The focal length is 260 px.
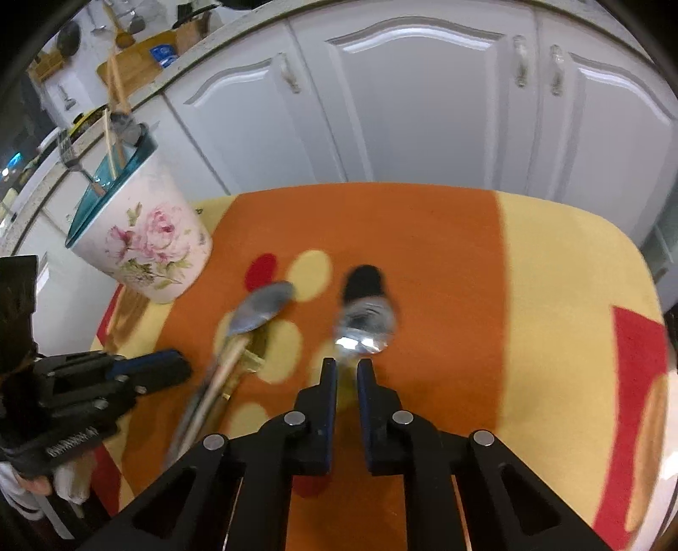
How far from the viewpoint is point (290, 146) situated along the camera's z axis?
573 millimetres

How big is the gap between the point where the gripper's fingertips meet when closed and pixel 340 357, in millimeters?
12

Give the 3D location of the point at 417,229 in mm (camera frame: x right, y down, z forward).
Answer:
(53, -50, 170)

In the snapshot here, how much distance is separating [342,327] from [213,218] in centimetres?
21.1

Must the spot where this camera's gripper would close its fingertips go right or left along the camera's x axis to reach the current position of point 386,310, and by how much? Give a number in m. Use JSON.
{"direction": "right", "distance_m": 0.025}

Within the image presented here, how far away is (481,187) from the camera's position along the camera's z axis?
499mm

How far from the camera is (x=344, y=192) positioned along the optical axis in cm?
21.2

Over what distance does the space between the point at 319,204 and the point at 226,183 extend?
2.450 feet

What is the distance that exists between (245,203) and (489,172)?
0.51 meters

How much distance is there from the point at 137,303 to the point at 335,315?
0.785 ft

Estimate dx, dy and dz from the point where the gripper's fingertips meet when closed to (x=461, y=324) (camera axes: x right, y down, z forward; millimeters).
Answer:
(64, -24, 1)

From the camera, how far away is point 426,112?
15.48 inches

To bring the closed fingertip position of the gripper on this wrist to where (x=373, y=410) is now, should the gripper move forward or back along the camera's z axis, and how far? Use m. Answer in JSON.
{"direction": "back", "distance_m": 0.044}

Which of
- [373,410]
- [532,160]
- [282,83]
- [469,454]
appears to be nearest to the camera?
[469,454]

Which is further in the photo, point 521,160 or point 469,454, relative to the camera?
point 521,160

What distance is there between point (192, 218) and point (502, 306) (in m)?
0.25

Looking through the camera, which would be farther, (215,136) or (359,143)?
(215,136)

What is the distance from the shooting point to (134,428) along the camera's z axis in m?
0.15

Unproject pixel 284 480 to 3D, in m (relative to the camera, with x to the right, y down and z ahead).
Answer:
(-0.015, 0.048, 0.057)

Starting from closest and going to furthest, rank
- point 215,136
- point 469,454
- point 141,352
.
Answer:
1. point 469,454
2. point 141,352
3. point 215,136

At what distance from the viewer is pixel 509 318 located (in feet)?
0.40

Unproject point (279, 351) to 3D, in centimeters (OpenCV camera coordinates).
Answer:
(-3.7, 3.0, 15.2)

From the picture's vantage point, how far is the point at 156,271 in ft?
0.57

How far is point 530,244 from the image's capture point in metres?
0.14

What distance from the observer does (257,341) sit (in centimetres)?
15.9

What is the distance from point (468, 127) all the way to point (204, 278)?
1.714 feet

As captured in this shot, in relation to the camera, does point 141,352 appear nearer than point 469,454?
No
